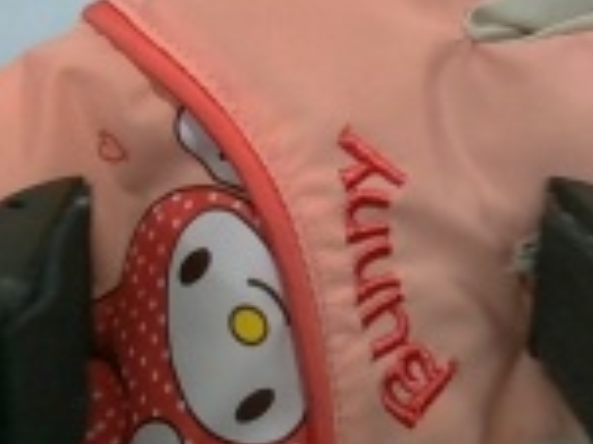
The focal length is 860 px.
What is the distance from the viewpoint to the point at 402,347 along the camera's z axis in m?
0.087

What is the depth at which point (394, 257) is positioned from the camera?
0.289ft

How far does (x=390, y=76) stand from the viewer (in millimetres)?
91

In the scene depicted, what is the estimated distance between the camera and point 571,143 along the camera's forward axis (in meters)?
0.094

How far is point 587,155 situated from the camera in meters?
0.095

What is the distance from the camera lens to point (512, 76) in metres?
0.094

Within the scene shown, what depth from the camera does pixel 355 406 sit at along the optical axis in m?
0.086

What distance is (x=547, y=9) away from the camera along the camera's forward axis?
3.86 inches
